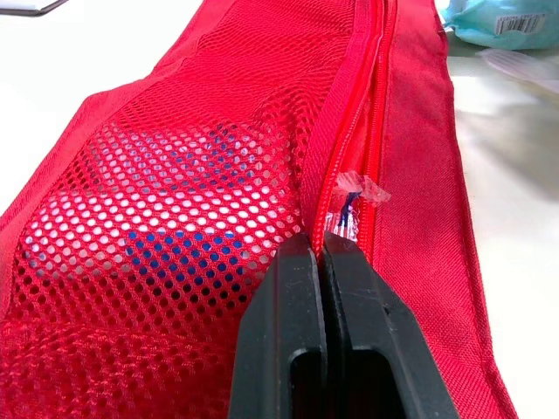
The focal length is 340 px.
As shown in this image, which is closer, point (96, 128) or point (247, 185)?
point (247, 185)

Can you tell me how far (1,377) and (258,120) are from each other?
0.355ft

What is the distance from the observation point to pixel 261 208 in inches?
4.21

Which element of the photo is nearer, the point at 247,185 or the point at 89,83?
the point at 247,185

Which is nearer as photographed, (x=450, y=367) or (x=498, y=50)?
(x=450, y=367)

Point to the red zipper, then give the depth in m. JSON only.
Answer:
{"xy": [376, 136], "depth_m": 0.141}

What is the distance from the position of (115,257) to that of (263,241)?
0.05 m

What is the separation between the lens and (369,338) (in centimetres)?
5.7

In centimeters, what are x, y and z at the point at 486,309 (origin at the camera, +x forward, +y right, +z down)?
(10.3, 6.2, 2.9)

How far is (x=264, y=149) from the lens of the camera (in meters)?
0.12

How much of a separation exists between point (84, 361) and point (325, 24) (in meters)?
0.18

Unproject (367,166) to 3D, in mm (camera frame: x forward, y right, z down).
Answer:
(130, 33, -18)

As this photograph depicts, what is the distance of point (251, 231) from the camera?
0.338 ft

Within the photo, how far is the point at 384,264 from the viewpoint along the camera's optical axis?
113mm

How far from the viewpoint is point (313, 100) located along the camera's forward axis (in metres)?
0.13

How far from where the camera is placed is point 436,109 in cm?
16.1

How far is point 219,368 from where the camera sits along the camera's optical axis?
0.284 ft

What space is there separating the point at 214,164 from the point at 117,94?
9.7 cm
